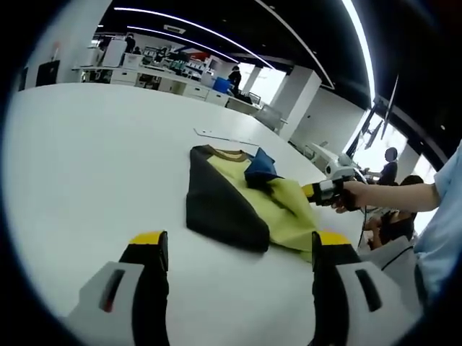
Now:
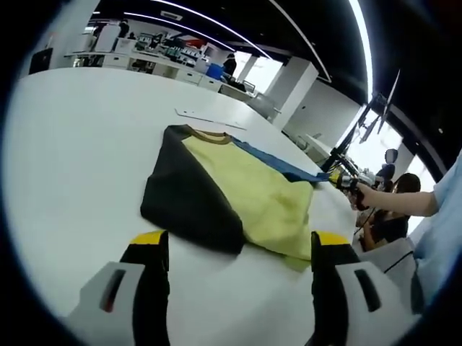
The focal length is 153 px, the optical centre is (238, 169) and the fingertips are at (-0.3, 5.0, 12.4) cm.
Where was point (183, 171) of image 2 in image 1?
[214, 187]
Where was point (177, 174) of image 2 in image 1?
[209, 190]
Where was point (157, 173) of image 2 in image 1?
[192, 191]
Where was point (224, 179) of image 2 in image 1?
[247, 192]
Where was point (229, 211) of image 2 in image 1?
[257, 218]
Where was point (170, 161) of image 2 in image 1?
[201, 179]
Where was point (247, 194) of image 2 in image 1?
[268, 203]
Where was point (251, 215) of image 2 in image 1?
[273, 220]
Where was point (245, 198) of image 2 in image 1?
[267, 206]
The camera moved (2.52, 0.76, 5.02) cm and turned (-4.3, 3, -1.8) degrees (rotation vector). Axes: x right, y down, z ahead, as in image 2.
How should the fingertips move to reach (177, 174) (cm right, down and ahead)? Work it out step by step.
In image 1: (209, 190)
Lens distortion: too large to triangulate
Estimated depth: about 19.7 cm
Right of the camera: about -8.3 cm
Down from the camera: about 0.7 cm
From the fingertips = (right, down, depth) - fingertips = (-8.3, 0.7, 19.7) - (-0.3, 5.0, 12.4) = (-8.0, -4.3, 7.3) cm
Between the fingers? no
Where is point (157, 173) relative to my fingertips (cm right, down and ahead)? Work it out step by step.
In image 1: (192, 191)
Lens distortion: too large to triangulate
Estimated depth: about 19.8 cm
Right of the camera: about -11.7 cm
Down from the camera: about 0.6 cm
From the fingertips = (right, down, depth) - fingertips = (-11.7, 0.6, 19.8) - (-0.3, 5.0, 12.4) = (-11.4, -4.4, 7.4) cm
Between the fingers? no
